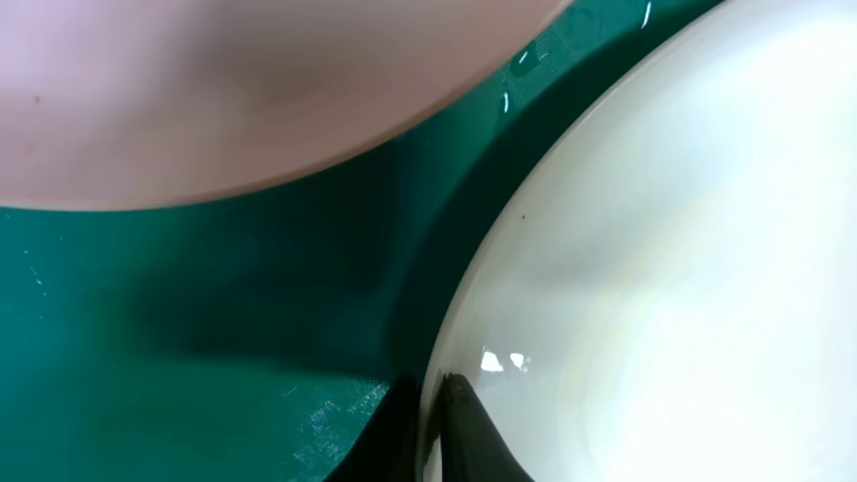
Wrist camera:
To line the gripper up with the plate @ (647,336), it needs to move 0.05 m to the right.
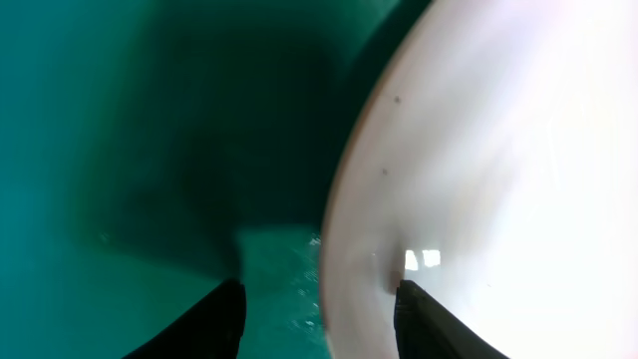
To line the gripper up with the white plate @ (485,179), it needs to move 0.05 m to the right.
